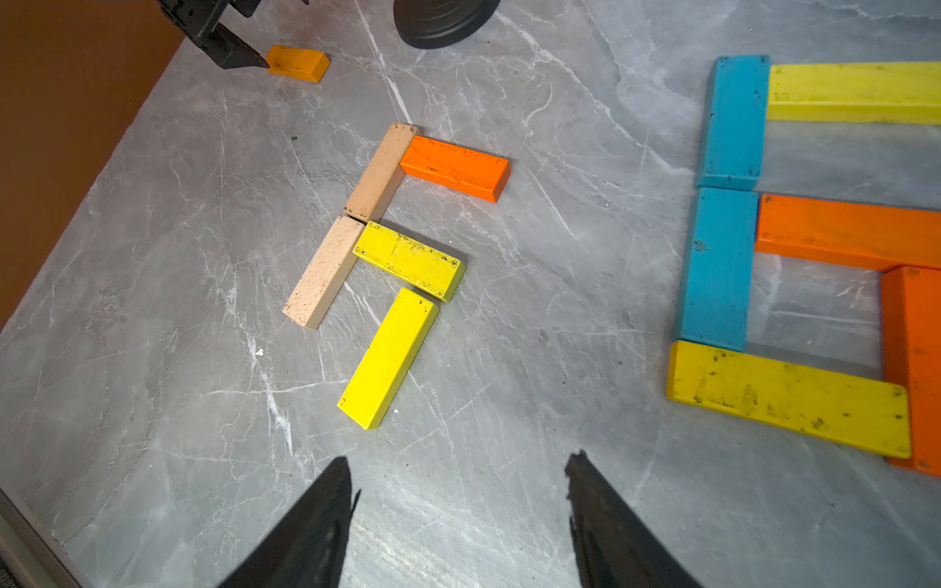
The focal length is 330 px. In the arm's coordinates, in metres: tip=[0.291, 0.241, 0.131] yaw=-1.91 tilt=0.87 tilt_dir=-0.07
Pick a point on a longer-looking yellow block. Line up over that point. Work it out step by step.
Longer-looking yellow block: pixel (838, 92)
Going straight down, the gripper lands at: (519, 447)
Error right in the image ≈ 0.202 m
Error up in the image ≈ 0.187 m
Image right, in the arm's axes = (cos(yaw), sin(yaw)) = (cos(-1.91), sin(-1.91)) = (-0.333, -0.943)
Image up, in the arm's axes = (-sin(yaw), cos(yaw)) = (0.943, -0.333)
Move = error right * image right + error up * image up = 0.202 * (-0.333, -0.943) + 0.187 * (0.943, -0.333) = (0.109, -0.253) m
New position = tip + move = (0.291, 0.241) + (0.109, -0.253) = (0.400, -0.012) m
Distance to move = sqrt(0.109^2 + (-0.253)^2) = 0.275 m
Lined up before moving (within 0.02 m)? 0.275 >= 0.02, so no
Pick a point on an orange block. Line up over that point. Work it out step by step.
Orange block: pixel (472, 172)
Going straight down, the gripper lands at: (519, 447)
Error right in the image ≈ -0.024 m
Error up in the image ≈ 0.182 m
Image right, in the arm's axes = (cos(yaw), sin(yaw)) = (cos(-1.91), sin(-1.91)) = (-0.333, -0.943)
Image up, in the arm's axes = (-sin(yaw), cos(yaw)) = (0.943, -0.333)
Move = error right * image right + error up * image up = -0.024 * (-0.333, -0.943) + 0.182 * (0.943, -0.333) = (0.180, -0.038) m
New position = tip + move = (0.291, 0.241) + (0.180, -0.038) = (0.471, 0.203) m
Distance to move = sqrt(0.180^2 + (-0.038)^2) = 0.184 m
Lined up before moving (within 0.02 m)? 0.184 >= 0.02, so no
